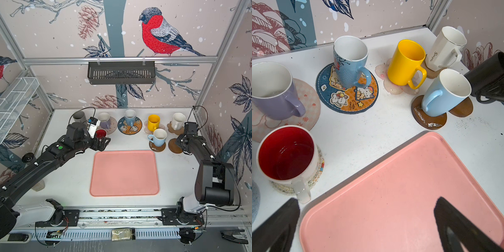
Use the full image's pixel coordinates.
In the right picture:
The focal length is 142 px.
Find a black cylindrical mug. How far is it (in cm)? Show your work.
Location: (488, 72)
Edges: (481, 63), (494, 81)
Span in the image = √((494 − 481)² + (81 − 63)²) = 22 px
True span ≈ 6.1 cm
Distance = focal length × true span ÷ span in the image = 142 × 6.1 ÷ 22 = 39.4 cm
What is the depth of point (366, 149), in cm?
33.9
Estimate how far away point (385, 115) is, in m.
0.395
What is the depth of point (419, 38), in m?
0.607
